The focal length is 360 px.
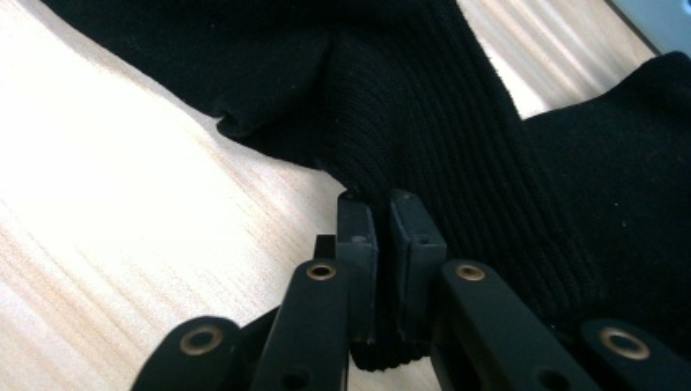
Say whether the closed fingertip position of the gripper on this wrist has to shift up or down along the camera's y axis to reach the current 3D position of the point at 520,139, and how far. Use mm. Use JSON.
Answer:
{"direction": "up", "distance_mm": 21}

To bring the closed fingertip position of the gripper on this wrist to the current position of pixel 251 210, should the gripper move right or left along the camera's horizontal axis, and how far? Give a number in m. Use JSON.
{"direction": "left", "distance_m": 0.038}

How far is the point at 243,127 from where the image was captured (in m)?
0.09

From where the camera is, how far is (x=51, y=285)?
10.3cm

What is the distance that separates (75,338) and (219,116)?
0.255 ft

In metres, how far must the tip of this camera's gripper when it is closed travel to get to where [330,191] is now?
0.02

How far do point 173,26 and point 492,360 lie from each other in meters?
0.10

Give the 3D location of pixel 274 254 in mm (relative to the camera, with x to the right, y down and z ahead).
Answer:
(-22, 19, 111)

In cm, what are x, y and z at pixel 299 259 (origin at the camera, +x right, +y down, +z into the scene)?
(-1.4, 2.1, 11.2)

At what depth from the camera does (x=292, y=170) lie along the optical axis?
113 millimetres

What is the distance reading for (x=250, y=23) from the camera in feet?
0.31

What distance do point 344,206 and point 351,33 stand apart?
4.9cm

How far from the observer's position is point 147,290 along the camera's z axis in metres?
0.11

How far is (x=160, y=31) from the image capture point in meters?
0.09

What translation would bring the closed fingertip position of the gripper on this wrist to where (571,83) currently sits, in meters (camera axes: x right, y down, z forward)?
(0.073, -0.047, 0.014)

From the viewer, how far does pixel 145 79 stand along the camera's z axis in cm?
10.3

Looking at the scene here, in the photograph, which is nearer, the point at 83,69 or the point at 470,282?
the point at 470,282

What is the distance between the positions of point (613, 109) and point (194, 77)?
0.396 feet

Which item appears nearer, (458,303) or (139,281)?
(458,303)

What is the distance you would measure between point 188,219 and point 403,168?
0.07 m

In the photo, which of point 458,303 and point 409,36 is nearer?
point 458,303

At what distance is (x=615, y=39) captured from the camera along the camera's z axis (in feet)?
0.42

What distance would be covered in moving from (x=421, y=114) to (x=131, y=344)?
108 mm

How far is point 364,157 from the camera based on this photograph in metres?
0.09

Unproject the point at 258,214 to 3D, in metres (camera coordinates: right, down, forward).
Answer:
(-0.027, 0.006, 0.111)
